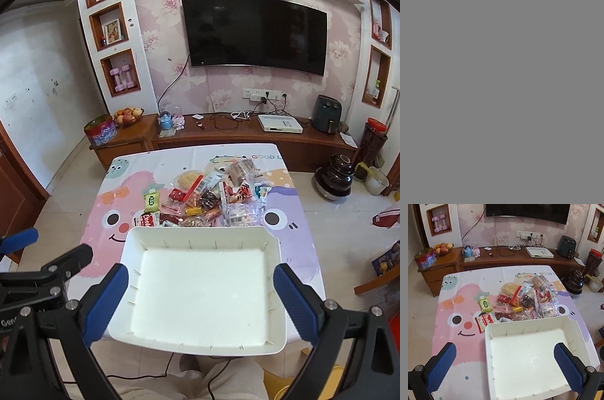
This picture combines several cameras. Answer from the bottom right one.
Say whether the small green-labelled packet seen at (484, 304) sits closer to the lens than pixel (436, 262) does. yes
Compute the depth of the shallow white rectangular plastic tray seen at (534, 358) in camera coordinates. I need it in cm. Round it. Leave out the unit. 36
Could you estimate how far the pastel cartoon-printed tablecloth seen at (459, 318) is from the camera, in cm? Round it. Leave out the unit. 45
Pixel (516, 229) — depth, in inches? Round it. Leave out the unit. 53
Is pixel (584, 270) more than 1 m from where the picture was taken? yes
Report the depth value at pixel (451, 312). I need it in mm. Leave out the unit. 466
